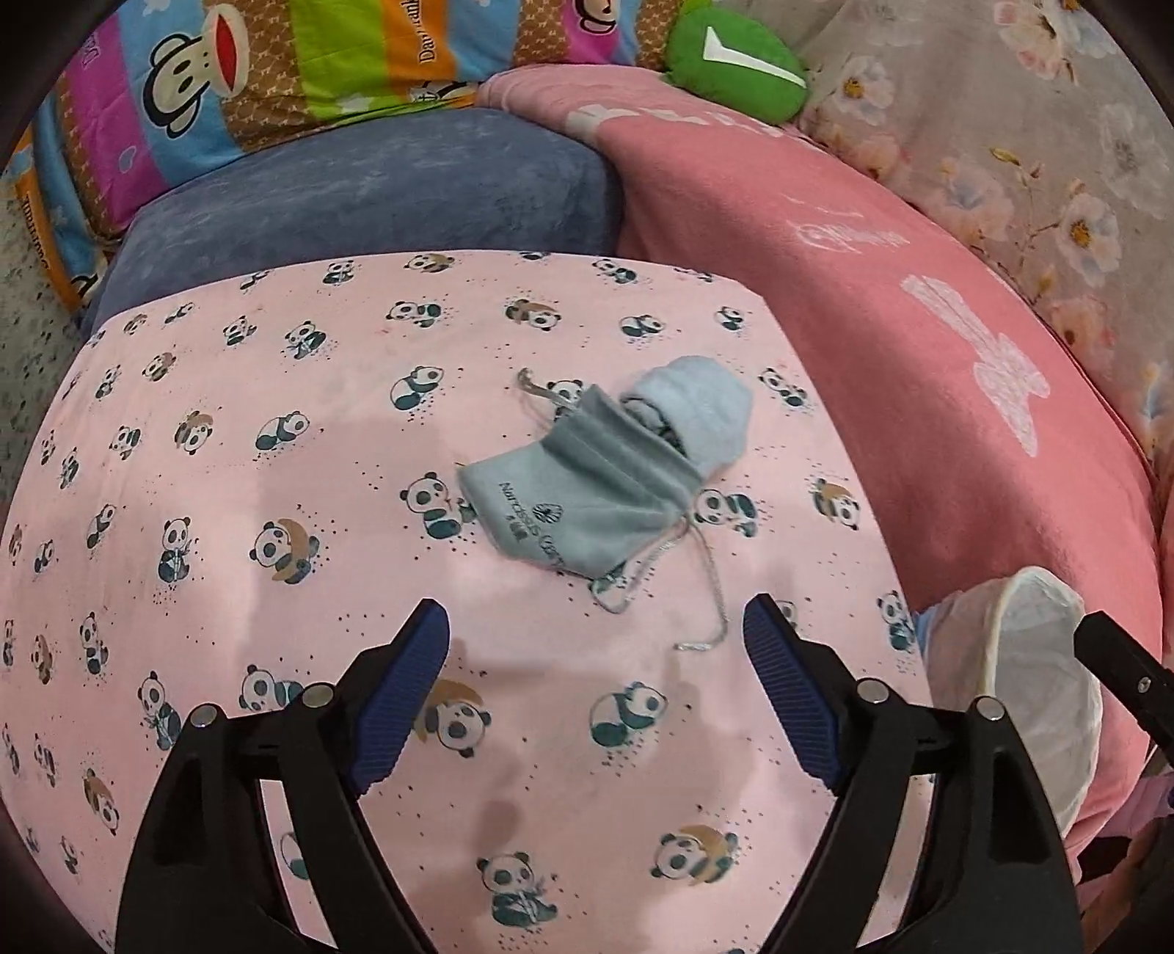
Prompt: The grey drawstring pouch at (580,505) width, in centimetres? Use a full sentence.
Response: The true width of the grey drawstring pouch at (580,505) is 7.2 cm.

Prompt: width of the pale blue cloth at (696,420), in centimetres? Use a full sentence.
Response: Width-wise, the pale blue cloth at (696,420) comes in at 5.8 cm.

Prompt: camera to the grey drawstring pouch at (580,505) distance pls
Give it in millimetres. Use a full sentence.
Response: The grey drawstring pouch at (580,505) sits 193 mm from the camera.

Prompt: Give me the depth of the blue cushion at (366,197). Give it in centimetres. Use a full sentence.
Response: The blue cushion at (366,197) is at a depth of 37.2 cm.

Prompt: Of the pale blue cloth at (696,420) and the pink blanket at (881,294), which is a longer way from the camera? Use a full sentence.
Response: Between the pink blanket at (881,294) and the pale blue cloth at (696,420), the one that lies farther from the camera is the pink blanket.

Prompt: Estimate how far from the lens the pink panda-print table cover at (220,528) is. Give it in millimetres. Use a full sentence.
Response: The z-distance from the camera to the pink panda-print table cover at (220,528) is 161 mm.

